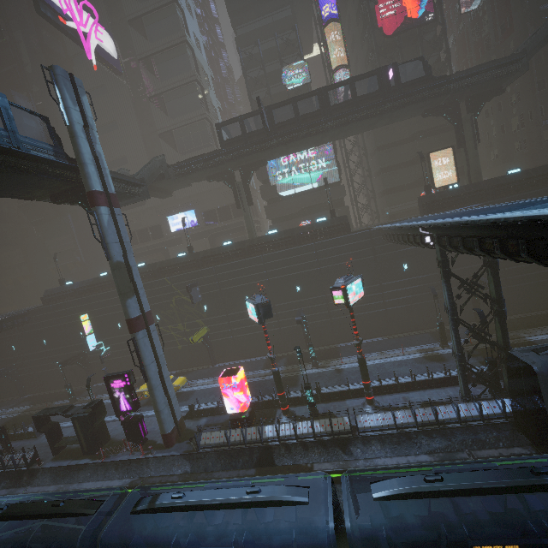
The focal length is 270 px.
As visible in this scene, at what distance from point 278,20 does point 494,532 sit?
172 feet

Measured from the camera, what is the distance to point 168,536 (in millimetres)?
10281

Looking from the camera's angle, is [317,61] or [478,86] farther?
[317,61]

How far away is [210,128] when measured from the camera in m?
47.3

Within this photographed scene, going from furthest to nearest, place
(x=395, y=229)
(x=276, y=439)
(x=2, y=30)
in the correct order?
(x=2, y=30) > (x=395, y=229) > (x=276, y=439)

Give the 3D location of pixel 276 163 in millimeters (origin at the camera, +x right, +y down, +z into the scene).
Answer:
(310, -15912, 39625)

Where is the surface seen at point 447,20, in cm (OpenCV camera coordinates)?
(2877, -4199, 4547)

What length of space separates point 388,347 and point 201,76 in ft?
169

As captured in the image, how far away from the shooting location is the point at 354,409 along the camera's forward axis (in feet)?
58.9

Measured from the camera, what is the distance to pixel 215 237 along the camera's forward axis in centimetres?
4766

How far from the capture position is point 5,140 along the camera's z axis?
14688mm

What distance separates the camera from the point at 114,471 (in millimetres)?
20281

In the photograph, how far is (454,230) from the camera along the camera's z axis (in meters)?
12.8

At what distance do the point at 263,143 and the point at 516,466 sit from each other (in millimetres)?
32208

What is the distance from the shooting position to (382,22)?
3378 centimetres

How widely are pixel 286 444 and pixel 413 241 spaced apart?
1623 centimetres

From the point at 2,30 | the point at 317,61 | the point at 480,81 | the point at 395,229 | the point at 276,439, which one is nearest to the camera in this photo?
the point at 276,439

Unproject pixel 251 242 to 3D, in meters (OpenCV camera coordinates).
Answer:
(-2.66, -3.66, 32.09)

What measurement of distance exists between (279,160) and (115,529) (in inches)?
1561

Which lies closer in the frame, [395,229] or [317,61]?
[395,229]

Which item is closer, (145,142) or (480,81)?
(480,81)

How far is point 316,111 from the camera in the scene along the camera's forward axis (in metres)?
28.8

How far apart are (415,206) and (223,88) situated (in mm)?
56214
